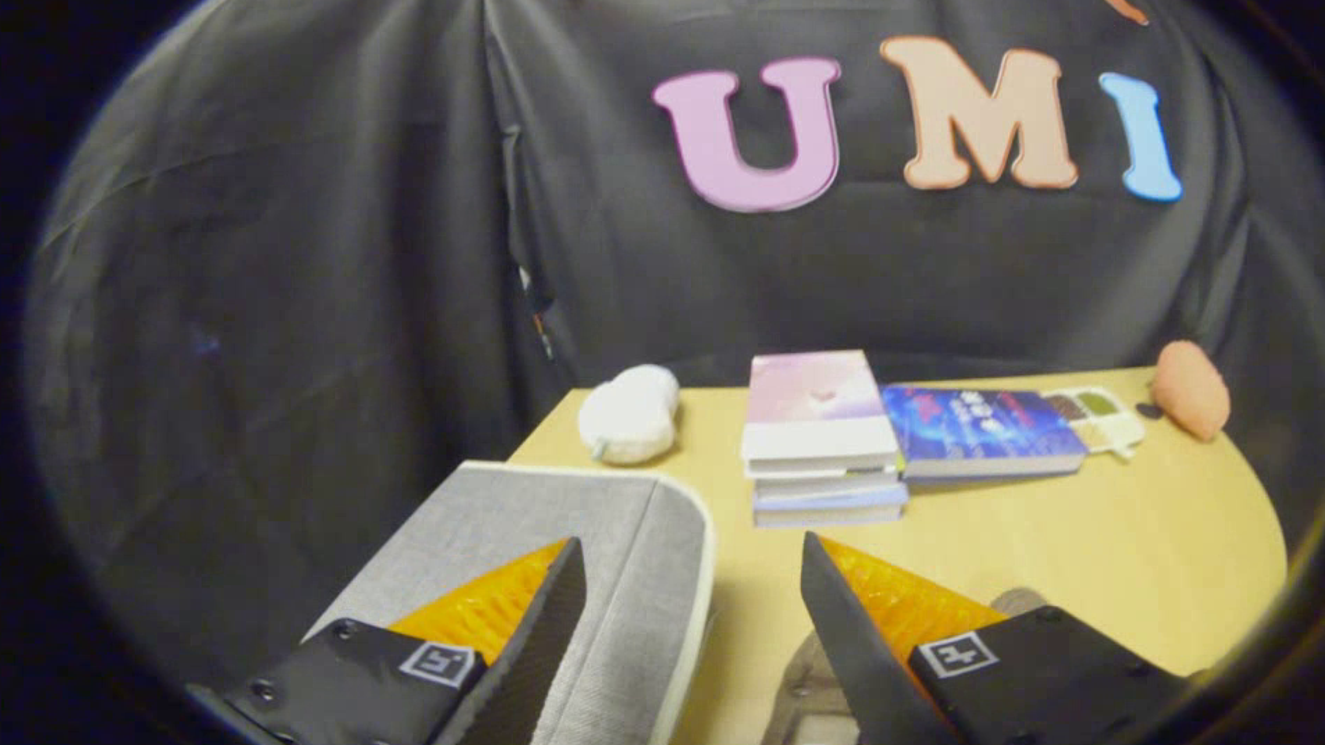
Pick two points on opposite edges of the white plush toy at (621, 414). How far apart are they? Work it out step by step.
True size ≈ 13.6 cm
Opposite edges: (580, 414), (675, 414)
Size in pixels = 675 - 580 = 95 px
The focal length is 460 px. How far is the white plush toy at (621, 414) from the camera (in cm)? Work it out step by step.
Distance from the camera = focal length · true size / size in pixels = 460 · 13.6 / 95 = 65.9 cm
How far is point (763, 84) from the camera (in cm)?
66.9
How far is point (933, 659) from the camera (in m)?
0.063
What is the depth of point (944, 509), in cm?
47.2
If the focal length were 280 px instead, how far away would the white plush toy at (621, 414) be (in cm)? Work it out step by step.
Distance from the camera = focal length · true size / size in pixels = 280 · 13.6 / 95 = 40.1 cm
